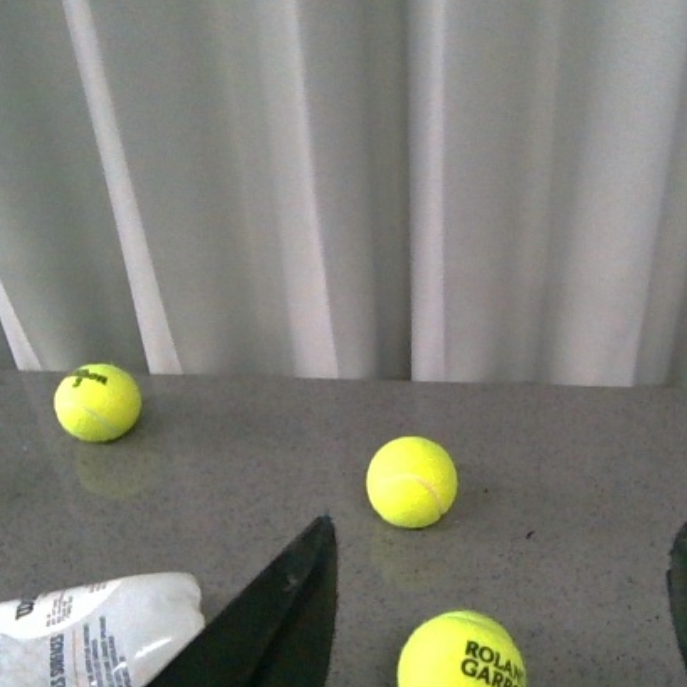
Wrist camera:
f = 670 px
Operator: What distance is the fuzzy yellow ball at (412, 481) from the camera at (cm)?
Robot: 46.9
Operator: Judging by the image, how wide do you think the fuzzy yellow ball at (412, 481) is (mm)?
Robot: 67
